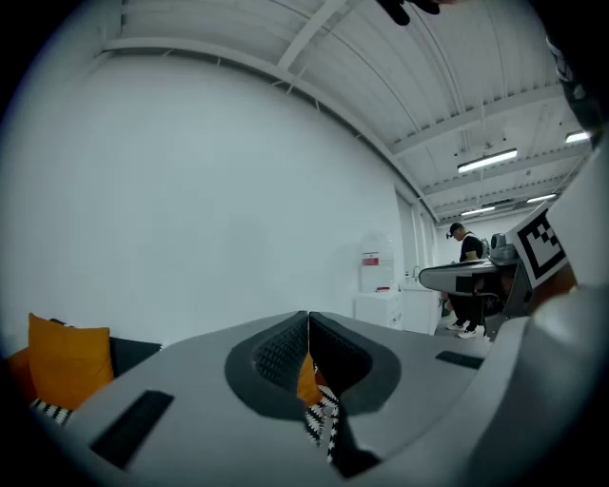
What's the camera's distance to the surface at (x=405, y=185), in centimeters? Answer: roughly 280.1 cm
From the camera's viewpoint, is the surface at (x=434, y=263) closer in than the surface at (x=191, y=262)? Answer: no
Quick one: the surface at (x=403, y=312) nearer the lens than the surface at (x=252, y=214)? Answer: no
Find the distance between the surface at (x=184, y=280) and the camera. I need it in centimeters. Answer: roughly 53.9 cm
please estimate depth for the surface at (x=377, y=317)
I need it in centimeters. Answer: roughly 92.9 cm
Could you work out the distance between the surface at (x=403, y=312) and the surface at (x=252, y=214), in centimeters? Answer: roughly 208.8 cm
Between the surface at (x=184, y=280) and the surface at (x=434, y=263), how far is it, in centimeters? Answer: roughly 612.7 cm
